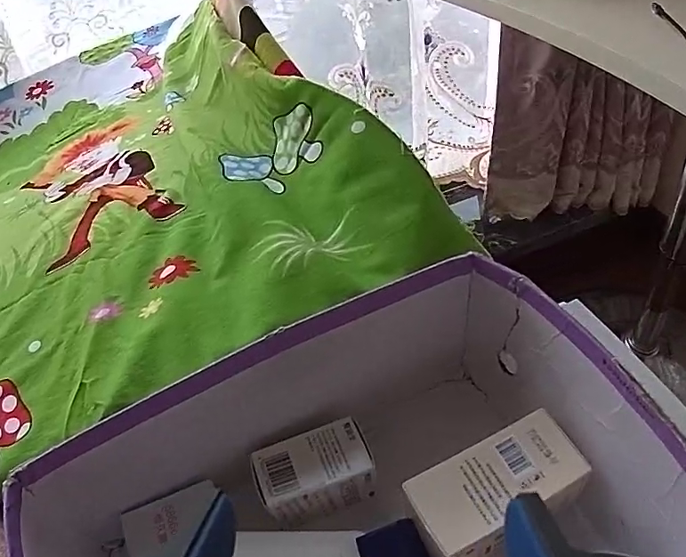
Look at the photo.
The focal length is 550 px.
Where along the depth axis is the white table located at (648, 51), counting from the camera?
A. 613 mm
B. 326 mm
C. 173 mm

B

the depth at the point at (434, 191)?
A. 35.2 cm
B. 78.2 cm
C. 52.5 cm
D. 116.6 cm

A

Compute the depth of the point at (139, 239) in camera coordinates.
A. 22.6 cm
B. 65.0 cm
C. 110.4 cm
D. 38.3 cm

D

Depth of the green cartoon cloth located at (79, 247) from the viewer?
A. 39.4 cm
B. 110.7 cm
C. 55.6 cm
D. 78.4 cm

A

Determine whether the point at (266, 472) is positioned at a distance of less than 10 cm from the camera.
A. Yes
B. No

B

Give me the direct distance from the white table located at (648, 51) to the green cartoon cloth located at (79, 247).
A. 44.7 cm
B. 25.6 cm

A

